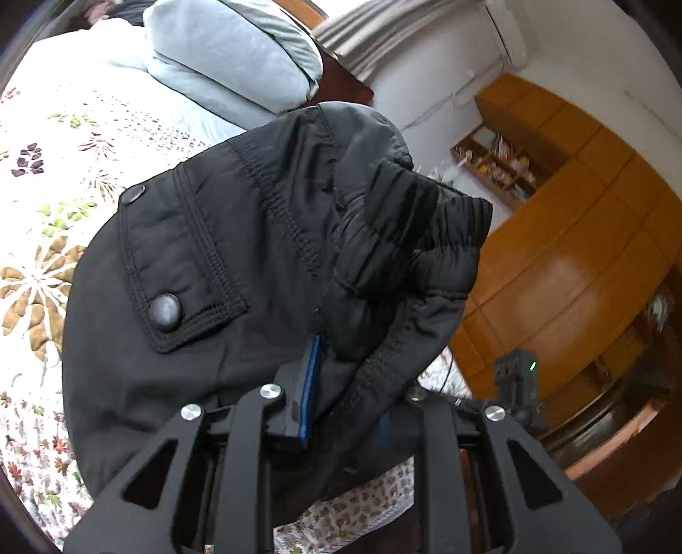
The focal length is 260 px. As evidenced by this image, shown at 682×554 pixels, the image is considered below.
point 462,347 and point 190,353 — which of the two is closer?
point 190,353

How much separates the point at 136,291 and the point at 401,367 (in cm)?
12.9

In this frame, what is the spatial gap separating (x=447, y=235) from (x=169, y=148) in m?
0.596

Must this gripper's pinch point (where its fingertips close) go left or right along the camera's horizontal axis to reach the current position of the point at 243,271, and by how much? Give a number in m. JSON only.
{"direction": "left", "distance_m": 0.049}

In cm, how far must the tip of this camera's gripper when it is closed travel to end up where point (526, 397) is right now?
29.0

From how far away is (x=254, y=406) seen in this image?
0.069 metres

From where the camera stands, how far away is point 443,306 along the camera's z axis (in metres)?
0.088

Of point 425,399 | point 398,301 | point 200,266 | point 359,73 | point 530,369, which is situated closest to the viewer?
point 425,399

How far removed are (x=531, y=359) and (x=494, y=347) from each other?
4.812 feet

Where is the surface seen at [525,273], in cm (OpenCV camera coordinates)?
(124.1, -5.6, 148.2)

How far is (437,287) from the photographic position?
0.292 feet

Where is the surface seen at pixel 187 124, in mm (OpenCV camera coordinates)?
(-442, -446, 544)

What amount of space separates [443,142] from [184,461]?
10.543 ft

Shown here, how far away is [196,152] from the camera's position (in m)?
0.499

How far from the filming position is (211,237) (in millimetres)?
123

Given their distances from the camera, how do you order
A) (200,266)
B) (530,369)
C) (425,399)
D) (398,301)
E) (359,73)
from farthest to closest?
(359,73), (530,369), (200,266), (398,301), (425,399)

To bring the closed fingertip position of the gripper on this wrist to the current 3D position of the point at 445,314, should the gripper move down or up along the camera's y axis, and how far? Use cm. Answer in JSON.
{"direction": "up", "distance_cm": 2.3}

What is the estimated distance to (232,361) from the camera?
111 mm

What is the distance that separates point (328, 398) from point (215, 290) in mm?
73

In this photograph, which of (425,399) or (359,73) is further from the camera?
(359,73)

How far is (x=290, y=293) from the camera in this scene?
0.128 metres

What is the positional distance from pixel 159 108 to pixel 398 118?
7.348ft

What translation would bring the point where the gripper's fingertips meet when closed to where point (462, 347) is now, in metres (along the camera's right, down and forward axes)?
(0.807, 0.412, 1.489)

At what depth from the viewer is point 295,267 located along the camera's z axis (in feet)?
0.420

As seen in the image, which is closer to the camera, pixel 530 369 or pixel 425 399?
pixel 425 399

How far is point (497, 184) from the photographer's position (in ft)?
7.421

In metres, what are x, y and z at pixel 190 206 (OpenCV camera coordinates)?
(-0.086, -0.043, 0.125)
